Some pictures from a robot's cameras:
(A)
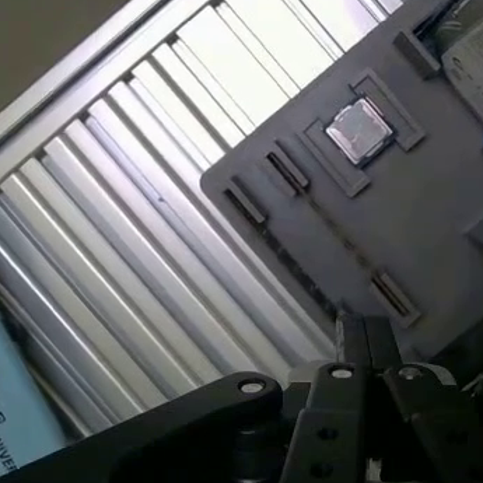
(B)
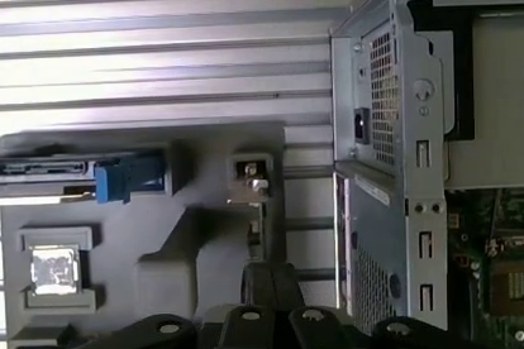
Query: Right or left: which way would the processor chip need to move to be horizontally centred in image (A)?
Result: left
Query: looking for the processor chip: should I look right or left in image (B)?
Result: left
